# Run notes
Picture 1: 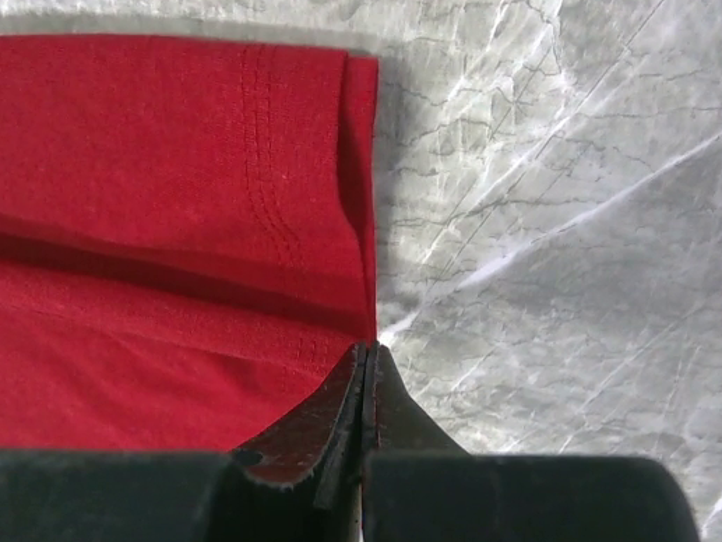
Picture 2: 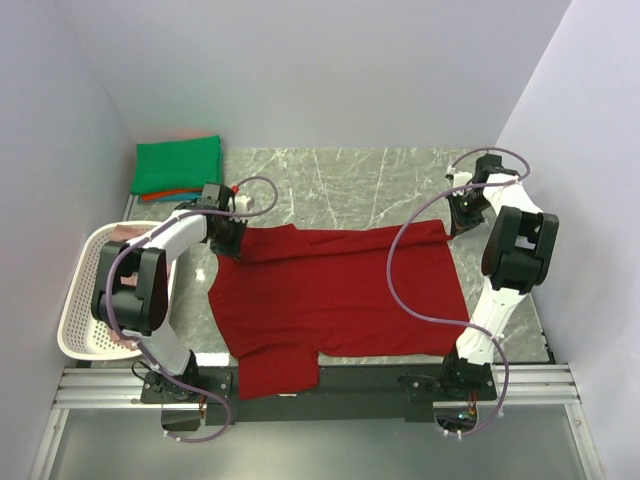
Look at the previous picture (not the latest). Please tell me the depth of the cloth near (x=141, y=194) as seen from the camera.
16.6 centimeters
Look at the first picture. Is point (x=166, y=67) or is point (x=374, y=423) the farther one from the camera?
Point (x=166, y=67)
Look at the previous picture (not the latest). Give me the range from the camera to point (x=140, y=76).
14.7 centimeters
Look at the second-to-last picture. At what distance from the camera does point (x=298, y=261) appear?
17.0 centimeters
